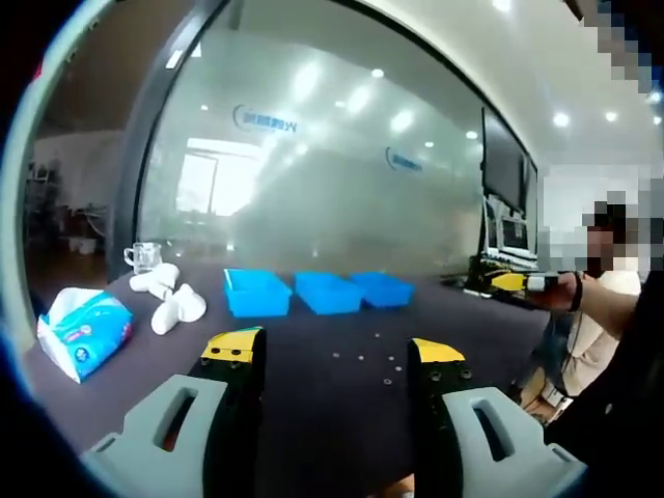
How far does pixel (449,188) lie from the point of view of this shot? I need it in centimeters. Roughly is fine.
Pixel (449,188) sits 114 centimeters from the camera.

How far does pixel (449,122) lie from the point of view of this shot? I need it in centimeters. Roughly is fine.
Pixel (449,122) sits 110 centimeters from the camera.

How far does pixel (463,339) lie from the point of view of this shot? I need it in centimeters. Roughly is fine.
Pixel (463,339) sits 35 centimeters from the camera.

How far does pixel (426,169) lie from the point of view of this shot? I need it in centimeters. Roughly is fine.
Pixel (426,169) sits 104 centimeters from the camera.

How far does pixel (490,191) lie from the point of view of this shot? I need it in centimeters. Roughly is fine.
Pixel (490,191) sits 72 centimeters from the camera.

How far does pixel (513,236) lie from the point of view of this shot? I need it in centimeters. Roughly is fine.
Pixel (513,236) sits 110 centimeters from the camera.

